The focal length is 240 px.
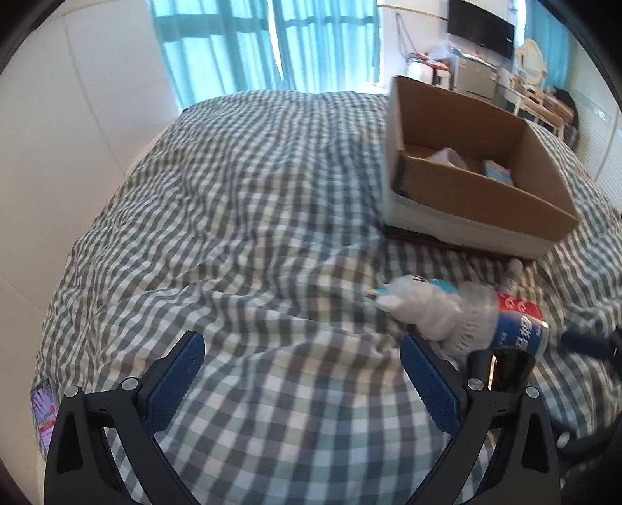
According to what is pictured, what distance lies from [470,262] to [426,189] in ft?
0.39

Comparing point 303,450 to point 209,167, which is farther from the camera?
point 209,167

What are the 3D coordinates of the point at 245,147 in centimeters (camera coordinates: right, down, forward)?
(-8.0, -16.9, 30.1)

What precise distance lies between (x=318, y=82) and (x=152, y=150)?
206.6 cm

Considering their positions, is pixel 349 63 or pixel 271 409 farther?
pixel 349 63

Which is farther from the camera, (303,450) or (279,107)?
(279,107)

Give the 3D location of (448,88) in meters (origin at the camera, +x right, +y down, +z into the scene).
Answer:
(1.108, -1.351, 1.172)

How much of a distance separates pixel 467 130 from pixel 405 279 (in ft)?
0.87

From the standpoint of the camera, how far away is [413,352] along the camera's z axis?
94 mm

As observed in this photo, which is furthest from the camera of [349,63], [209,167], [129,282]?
[349,63]

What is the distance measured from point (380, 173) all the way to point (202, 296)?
0.813 feet

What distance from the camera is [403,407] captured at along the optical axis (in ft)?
0.38

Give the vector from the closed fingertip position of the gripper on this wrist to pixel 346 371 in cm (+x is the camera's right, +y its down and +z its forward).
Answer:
(2.8, 3.1, 0.7)

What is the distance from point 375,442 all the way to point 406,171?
0.566ft

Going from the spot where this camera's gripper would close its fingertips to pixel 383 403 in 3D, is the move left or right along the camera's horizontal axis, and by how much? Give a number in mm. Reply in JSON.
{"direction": "right", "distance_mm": 49}

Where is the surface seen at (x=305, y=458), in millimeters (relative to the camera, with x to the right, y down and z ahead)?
(2, 90, 86)

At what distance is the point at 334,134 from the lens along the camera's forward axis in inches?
13.10

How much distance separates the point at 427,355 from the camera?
0.08 m

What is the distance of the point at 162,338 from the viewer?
148 millimetres

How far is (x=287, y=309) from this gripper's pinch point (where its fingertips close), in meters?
0.06

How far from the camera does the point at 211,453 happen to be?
0.288 ft

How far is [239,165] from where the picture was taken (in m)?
0.28

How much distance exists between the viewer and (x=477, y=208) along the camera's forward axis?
15.4 centimetres

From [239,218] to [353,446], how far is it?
0.23 metres

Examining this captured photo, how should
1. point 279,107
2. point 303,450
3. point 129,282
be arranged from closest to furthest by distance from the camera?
point 303,450, point 129,282, point 279,107

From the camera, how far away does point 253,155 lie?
0.29m

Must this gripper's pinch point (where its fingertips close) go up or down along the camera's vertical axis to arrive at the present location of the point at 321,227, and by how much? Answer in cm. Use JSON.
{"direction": "up", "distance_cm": 7.3}
